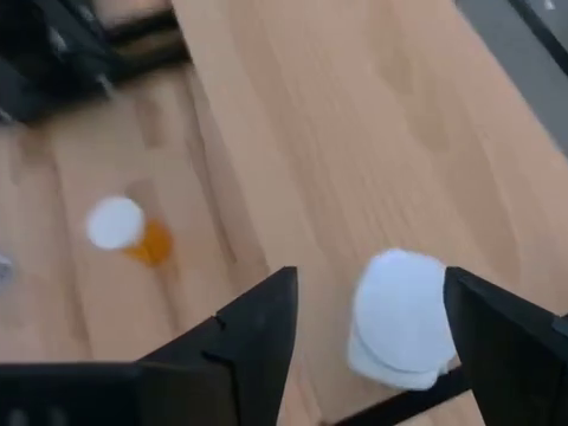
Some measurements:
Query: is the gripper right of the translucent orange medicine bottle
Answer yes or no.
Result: Yes.
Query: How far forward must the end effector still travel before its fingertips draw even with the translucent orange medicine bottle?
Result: The translucent orange medicine bottle is 19.2 cm ahead.
